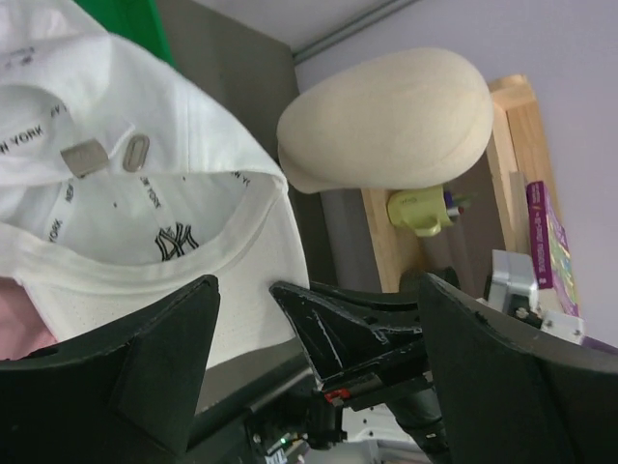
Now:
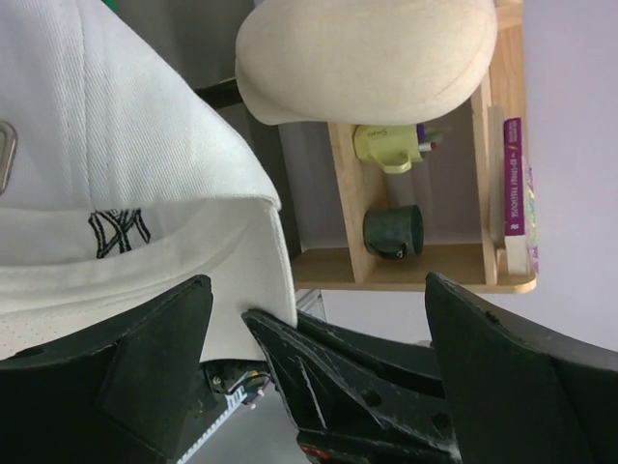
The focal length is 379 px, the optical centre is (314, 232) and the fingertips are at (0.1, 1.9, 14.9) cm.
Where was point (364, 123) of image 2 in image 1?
[385, 187]
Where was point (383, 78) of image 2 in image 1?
[394, 148]
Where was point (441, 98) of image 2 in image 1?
[447, 162]
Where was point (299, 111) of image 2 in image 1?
[330, 180]
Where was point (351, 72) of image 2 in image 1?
[368, 145]
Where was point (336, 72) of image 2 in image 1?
[355, 145]
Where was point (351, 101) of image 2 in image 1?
[370, 168]
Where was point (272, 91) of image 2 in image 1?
[306, 164]
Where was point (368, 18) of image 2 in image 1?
[376, 103]
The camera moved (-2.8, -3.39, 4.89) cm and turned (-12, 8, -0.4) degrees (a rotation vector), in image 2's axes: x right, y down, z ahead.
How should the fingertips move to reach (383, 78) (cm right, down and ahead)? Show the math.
In image 1: (394, 148)
Lens distortion: small
Corrected for the turn = (394, 148) rotated by (12, -8, 0.4) degrees = (344, 62)
Parallax in x = 344 − 383 = -39 px
Pixels from centre = 344 − 314 = 30 px
Depth = (focal length × move right − pixels from centre × move ahead) / parallax = (379 × (-2.8) − 30 × 4.89) / (-39) = (-1061.2 − 146.7) / (-39) = -1207.9 / (-39) = 31.0 cm
Right of the camera ≈ 5.8 cm
Down from the camera ≈ -12.7 cm
Offset = (right, down, depth) − fingertips = (5.8, -12.7, 31.0) − (0.1, 1.9, 14.9) = (5.7, -14.6, 16.1) cm
Between the fingers? no
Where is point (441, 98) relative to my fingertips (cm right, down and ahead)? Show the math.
In image 1: (447, 162)
Lens distortion: small
Corrected for the turn = (447, 162) rotated by (12, -8, 0.4) degrees = (397, 81)
Parallax in x = 397 − 441 = -44 px
Pixels from centre = 397 − 314 = 83 px
Depth = (focal length × move right − pixels from centre × move ahead) / parallax = (379 × (-2.8) − 83 × 4.89) / (-44) = (-1061.2 − 405.87) / (-44) = -1467.07 / (-44) = 33.3 cm
Right of the camera ≈ 11.4 cm
Down from the camera ≈ -12.0 cm
Offset = (right, down, depth) − fingertips = (11.4, -12.0, 33.3) − (0.1, 1.9, 14.9) = (11.3, -13.9, 18.4) cm
Between the fingers? no
